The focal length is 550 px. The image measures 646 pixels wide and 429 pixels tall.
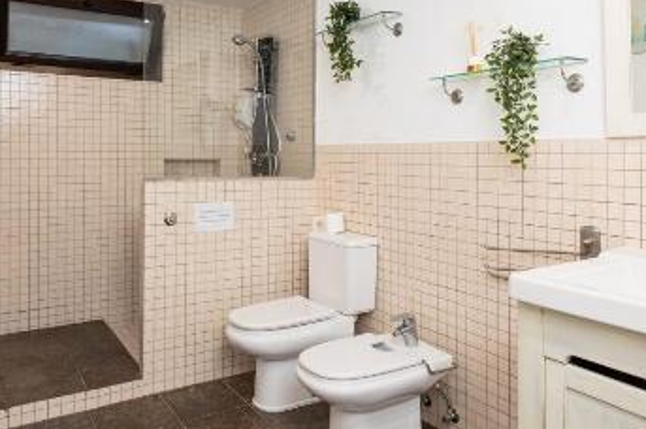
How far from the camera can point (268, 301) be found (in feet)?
9.59

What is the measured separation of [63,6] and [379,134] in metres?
2.22

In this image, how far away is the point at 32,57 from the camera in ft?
10.7

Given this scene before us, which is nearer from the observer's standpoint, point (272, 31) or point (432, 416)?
point (432, 416)

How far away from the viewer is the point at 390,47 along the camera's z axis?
2.58 meters

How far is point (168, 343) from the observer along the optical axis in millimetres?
2812

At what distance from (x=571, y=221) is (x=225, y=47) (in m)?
2.03

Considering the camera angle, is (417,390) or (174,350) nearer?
(417,390)

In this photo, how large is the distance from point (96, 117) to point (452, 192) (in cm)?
244

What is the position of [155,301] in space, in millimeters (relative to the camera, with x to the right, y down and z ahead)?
(-826, 414, 2745)

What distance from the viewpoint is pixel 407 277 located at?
2599mm

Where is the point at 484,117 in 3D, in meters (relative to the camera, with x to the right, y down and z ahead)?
(0.64, -0.39, 2.16)

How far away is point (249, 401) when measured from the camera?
8.97ft

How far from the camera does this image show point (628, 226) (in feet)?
5.70

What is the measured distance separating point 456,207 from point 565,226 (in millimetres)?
486

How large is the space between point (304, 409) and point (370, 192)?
41.9 inches

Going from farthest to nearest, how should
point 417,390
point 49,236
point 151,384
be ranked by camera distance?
point 49,236 → point 151,384 → point 417,390

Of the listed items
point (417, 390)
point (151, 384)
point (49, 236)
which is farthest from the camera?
point (49, 236)

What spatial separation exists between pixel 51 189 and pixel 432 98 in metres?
2.46

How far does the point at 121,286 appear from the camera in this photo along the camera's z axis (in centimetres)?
353

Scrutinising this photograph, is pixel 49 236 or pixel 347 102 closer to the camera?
pixel 347 102

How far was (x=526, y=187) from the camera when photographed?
2.03 meters

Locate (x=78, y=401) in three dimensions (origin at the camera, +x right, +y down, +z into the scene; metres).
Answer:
(-1.13, 0.84, 2.62)
